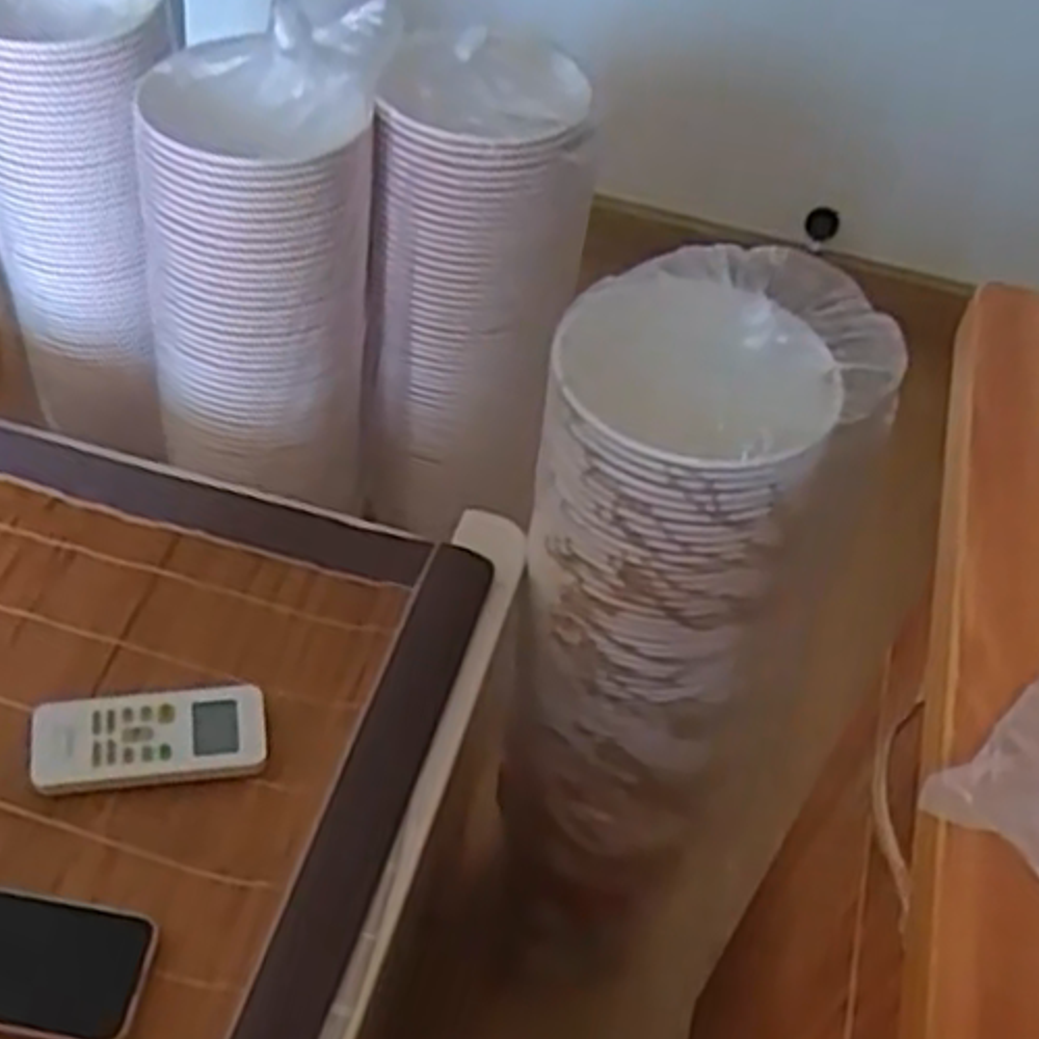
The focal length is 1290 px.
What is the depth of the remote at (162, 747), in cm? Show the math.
Edge pixels: (29, 750), (267, 727)
Physical size ~ 13.6 cm
Apparent size = sqrt((267 - 29)**2 + (750 - 727)**2) = 239 px
Distance from the camera = focal length * physical size / apparent size = 1290 * 13.6 / 239 = 73.4 cm
